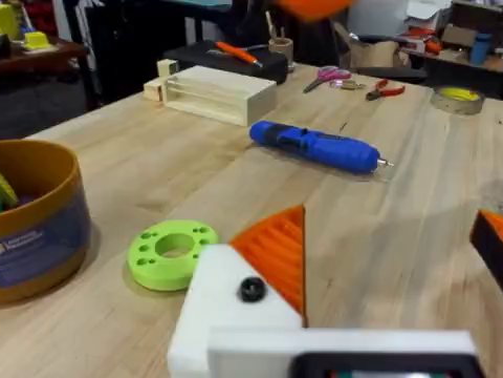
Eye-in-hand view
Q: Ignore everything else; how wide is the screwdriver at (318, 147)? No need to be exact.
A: 5 cm
